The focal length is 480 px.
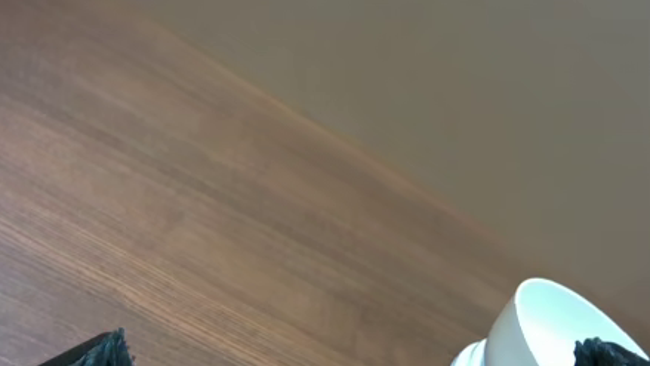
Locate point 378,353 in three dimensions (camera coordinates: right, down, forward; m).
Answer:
(0.042, 0.132, 0.366)

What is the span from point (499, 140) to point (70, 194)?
476mm

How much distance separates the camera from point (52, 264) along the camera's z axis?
0.957ft

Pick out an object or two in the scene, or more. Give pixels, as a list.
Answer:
- bowl (541,354)

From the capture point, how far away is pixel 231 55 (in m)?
0.61

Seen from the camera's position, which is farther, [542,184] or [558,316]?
[542,184]

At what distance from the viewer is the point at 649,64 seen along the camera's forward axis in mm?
523

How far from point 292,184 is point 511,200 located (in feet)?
1.05

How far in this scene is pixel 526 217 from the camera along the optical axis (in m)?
0.64

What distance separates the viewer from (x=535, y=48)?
538 mm

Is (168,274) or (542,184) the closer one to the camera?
(168,274)

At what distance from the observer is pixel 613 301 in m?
0.68

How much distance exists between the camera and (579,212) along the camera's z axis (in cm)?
62.3

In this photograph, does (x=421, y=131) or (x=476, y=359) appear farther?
(x=421, y=131)

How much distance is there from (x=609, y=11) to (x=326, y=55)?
12.74 inches

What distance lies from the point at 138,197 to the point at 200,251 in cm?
6.2

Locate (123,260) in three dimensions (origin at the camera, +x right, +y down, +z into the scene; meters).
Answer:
(-0.128, 0.050, 0.319)

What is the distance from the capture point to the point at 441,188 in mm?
642
